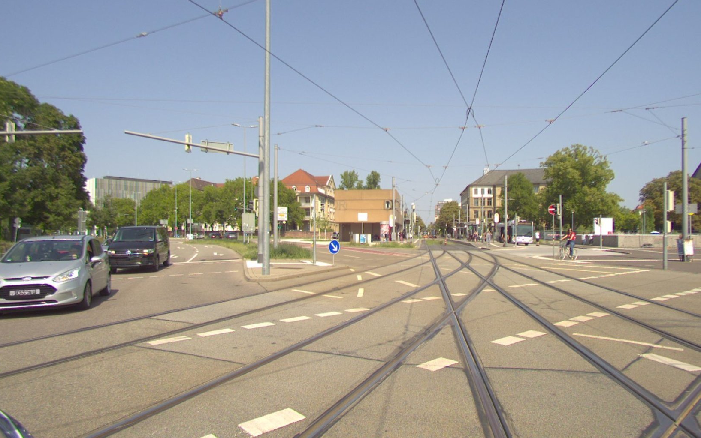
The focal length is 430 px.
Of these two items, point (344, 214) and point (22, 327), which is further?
point (344, 214)

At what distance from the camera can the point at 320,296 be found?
36.4 feet

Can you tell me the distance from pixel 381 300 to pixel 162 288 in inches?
315

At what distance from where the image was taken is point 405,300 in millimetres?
10265

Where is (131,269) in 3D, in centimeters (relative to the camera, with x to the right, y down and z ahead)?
(-914, 207, 1803)

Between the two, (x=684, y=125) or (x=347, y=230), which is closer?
(x=684, y=125)

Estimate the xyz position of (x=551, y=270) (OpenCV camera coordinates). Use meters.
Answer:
(9.16, 2.27, 19.22)

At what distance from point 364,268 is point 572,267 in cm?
1023

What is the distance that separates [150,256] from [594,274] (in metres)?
18.7

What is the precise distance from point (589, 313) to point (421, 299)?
3.58m

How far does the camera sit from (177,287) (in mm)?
14199

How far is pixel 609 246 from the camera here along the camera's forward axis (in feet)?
158

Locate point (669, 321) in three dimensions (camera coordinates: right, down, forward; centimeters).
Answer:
(564, 177, 743)

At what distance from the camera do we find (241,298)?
10.8m

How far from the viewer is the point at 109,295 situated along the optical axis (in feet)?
38.1

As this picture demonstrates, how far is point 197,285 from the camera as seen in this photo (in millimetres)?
14730

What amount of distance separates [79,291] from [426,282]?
31.9 ft

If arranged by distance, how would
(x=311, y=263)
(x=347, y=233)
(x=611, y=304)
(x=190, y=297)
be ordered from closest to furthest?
(x=611, y=304), (x=190, y=297), (x=311, y=263), (x=347, y=233)

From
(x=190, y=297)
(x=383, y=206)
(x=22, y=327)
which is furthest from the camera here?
(x=383, y=206)

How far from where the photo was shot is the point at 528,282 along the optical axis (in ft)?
45.5

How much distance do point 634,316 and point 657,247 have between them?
1819 inches

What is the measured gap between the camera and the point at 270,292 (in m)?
12.0
